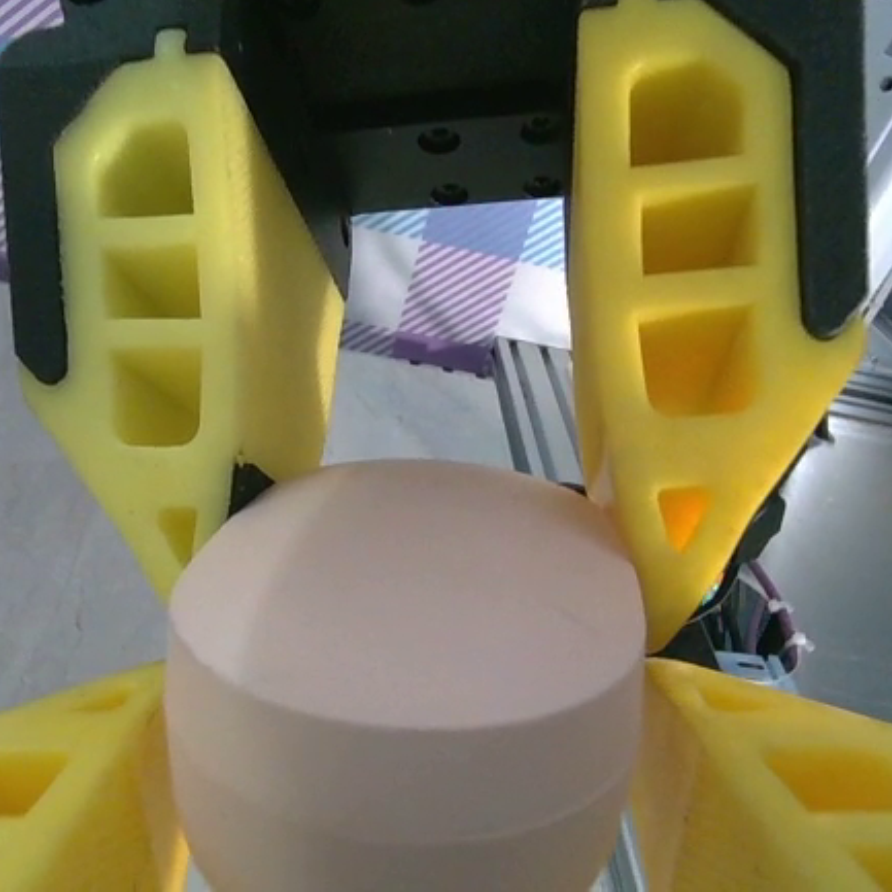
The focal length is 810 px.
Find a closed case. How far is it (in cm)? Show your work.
Location: (406, 666)
Endpoints: (165, 675), (641, 675)
Span in pixels = 641 - 165 = 476 px
Physical span ≈ 3.9 cm
Depth = focal length · physical span / span in pixels = 810 · 3.9 / 476 = 6.6 cm
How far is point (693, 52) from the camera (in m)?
0.076
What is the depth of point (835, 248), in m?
0.074
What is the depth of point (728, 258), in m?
0.083
